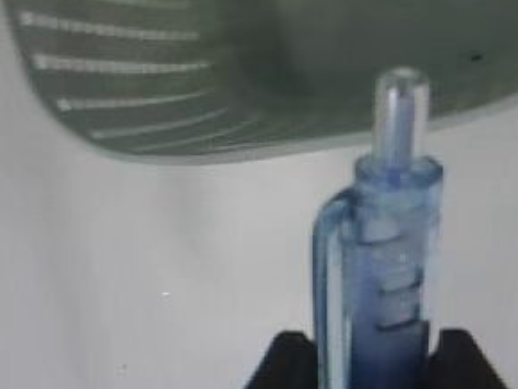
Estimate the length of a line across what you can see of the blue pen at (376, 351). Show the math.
Actual size ≈ 1.3 cm
Edge pixels: (318, 347), (425, 356)
Size in the image = √((425 − 318)² + (356 − 347)²) = 107 px
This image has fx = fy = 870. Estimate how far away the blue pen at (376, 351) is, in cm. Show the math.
Distance = focal length × actual size / size in the image = 870 × 1.3 / 107 = 10.6 cm
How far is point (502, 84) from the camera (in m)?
0.221
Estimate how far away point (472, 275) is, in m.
0.283
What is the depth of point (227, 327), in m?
0.306
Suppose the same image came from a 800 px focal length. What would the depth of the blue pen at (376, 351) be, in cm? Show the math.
Distance = focal length × actual size / size in the image = 800 × 1.3 / 107 = 9.7 cm
